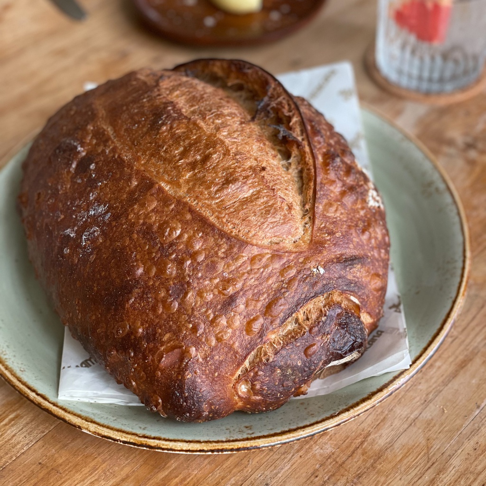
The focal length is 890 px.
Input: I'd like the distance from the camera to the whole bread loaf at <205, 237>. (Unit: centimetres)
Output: Maybe 44.6 centimetres.
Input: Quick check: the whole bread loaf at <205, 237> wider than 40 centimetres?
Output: no
